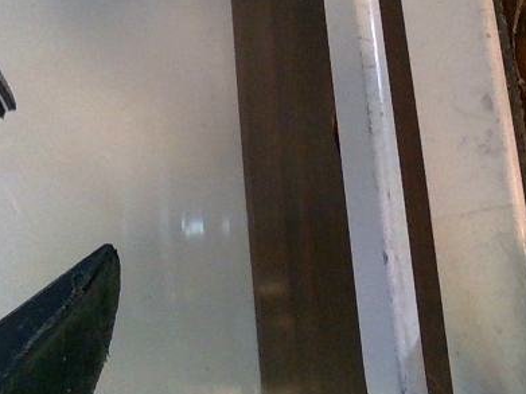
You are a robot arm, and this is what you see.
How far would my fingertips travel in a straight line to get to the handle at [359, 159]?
0.028 m.
